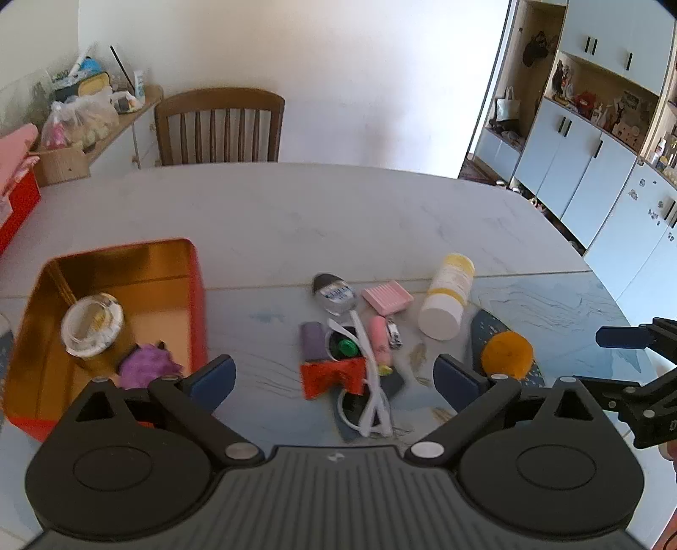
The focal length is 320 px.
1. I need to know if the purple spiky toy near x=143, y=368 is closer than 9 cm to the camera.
No
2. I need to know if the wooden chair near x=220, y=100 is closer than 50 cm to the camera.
No
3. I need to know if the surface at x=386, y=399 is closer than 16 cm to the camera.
No
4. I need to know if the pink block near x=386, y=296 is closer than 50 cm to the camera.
Yes
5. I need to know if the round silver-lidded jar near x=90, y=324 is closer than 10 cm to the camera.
No
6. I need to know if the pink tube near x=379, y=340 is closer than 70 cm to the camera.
Yes
